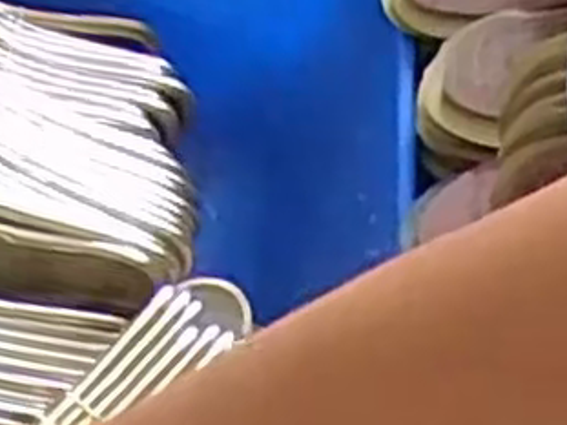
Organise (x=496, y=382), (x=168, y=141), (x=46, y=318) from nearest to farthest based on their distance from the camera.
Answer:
(x=496, y=382) → (x=46, y=318) → (x=168, y=141)

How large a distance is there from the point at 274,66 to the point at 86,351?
257 millimetres

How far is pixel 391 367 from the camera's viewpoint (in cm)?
25.2

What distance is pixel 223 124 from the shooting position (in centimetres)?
88.0

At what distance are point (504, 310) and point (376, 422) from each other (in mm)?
35

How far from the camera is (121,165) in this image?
75.8 centimetres

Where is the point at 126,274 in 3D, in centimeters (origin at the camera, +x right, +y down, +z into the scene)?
(-8.9, 3.5, 71.5)

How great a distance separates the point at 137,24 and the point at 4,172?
176mm

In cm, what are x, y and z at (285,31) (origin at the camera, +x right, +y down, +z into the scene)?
(0.1, -11.6, 83.4)

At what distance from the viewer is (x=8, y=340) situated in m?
0.678

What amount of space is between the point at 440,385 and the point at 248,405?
0.153 ft

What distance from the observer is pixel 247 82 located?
2.828 feet

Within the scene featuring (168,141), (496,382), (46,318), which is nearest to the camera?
(496,382)

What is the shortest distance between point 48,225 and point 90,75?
12.7 cm

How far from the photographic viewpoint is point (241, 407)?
27.2 centimetres

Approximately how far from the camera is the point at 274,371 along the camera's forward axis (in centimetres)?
27.2

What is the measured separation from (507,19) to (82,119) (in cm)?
25.3

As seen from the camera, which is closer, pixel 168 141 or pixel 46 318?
pixel 46 318

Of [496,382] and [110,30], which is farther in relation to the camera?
[110,30]

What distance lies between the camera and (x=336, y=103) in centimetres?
84.8

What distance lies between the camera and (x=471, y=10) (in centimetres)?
75.3

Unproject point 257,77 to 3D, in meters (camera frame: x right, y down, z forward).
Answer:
(-0.017, -0.090, 0.857)
